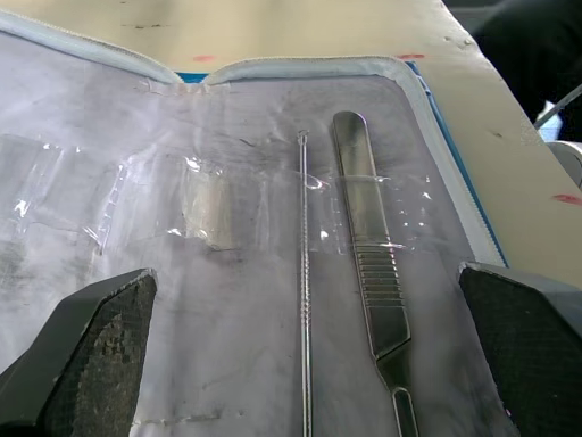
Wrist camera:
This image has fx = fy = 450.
Am I right that the flat handle seen at (x=367, y=271) is closer to the camera than the surface at (x=214, y=168), or not?
Answer:
Yep
Am I right that the thin probe seen at (x=305, y=340) is closer to the camera than the surface at (x=560, y=248), or not?
Answer:
Yep
Am I right that the surface at (x=258, y=272) is closer to the camera than the surface at (x=420, y=47), or not?
Answer:
Yep
Am I right that the surface at (x=202, y=158) is closer to the camera than the surface at (x=267, y=22), or not?
Answer:
Yep
